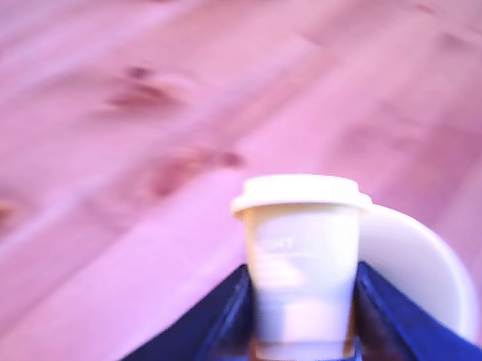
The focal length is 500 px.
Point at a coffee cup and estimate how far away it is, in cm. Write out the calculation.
Pixel: (301, 218)
Edges: (301, 175), (301, 360)
Apparent size = 360 - 175 = 185 px
Physical size: about 4.4 cm
Distance from the camera = focal length * physical size / apparent size = 500 * 4.4 / 185 = 11.9 cm
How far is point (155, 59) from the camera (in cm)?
39.0
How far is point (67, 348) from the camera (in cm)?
24.3
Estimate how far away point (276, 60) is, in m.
0.41
